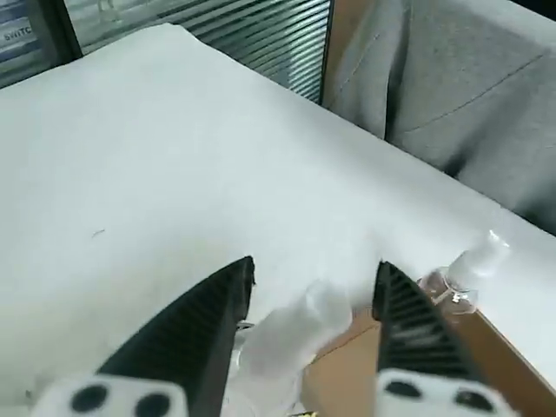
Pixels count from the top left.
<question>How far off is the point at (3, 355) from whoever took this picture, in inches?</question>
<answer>Around 13.0 inches.</answer>
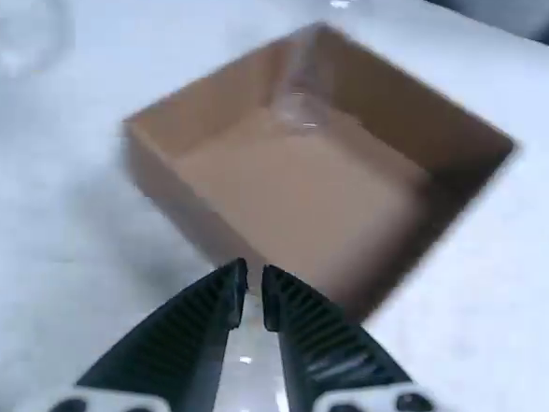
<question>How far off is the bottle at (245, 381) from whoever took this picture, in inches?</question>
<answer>Around 8.0 inches.</answer>
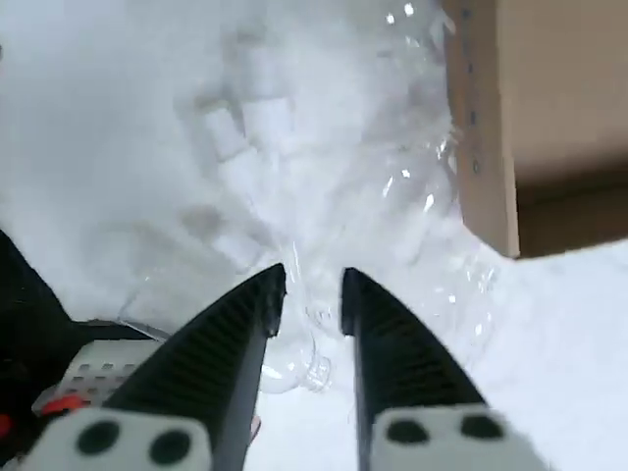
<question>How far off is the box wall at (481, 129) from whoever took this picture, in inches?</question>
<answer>Around 7.8 inches.</answer>
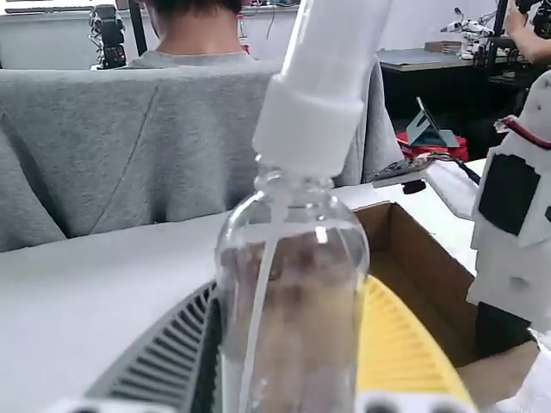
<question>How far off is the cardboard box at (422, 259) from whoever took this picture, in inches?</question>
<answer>Around 12.9 inches.</answer>
